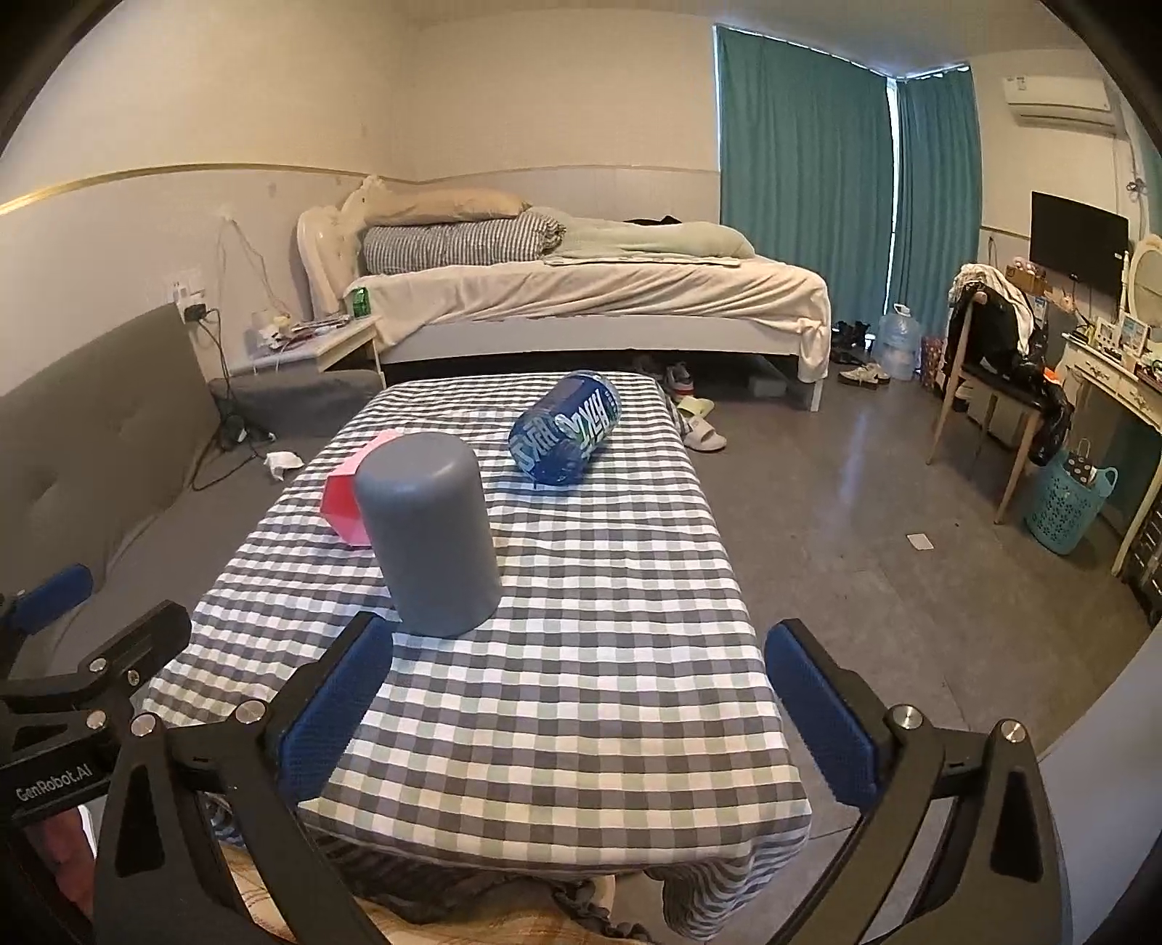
Q: Between the blue bottle at (554,437) and the smooth grey cup at (417,487), what's closest to the camera?
A: The smooth grey cup.
Q: open gripper how much for the blue bottle at (554,437) in meters? Round it.
A: Approximately 0.06 metres.
